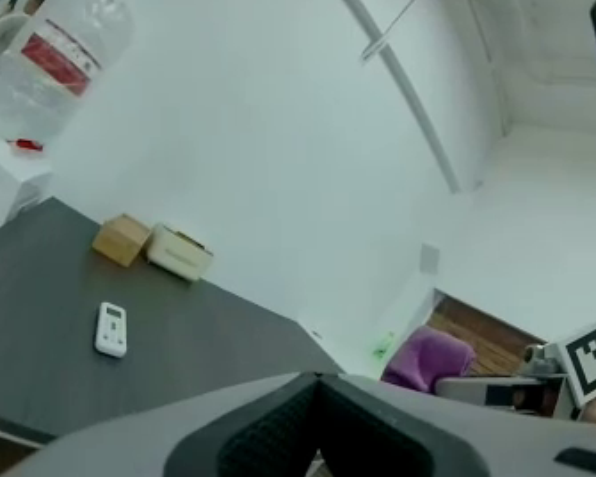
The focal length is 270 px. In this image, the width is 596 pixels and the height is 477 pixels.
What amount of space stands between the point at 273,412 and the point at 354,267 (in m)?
1.448

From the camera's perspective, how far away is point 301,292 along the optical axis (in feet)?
4.389

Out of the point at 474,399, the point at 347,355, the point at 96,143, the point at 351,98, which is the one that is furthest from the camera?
the point at 347,355

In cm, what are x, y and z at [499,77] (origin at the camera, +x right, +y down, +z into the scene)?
(158.5, -130.5, 163.6)

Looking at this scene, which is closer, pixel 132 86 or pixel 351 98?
pixel 132 86

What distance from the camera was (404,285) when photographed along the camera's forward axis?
180.0cm

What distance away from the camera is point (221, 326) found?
750mm

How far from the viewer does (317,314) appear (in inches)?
56.56

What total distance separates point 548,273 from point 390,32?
169.5cm

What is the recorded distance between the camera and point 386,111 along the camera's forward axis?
4.200 ft

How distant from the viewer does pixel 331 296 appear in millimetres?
1455

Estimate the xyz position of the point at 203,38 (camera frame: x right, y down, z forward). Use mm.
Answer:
(-331, -692, 784)

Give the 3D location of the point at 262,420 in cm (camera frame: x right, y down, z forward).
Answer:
(-1.2, 5.7, 7.4)

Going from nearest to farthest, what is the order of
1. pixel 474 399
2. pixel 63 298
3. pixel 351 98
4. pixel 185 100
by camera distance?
pixel 474 399, pixel 63 298, pixel 185 100, pixel 351 98

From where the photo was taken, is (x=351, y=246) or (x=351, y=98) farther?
(x=351, y=246)

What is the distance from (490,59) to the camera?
1.544 metres

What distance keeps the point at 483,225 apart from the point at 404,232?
69.1 centimetres

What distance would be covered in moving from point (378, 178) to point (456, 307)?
115.7 centimetres

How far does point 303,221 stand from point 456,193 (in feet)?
4.412

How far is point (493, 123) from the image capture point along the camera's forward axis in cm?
180.0

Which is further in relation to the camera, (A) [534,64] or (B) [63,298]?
(A) [534,64]

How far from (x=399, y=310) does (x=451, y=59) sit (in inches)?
67.77

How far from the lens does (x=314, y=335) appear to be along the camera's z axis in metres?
1.336
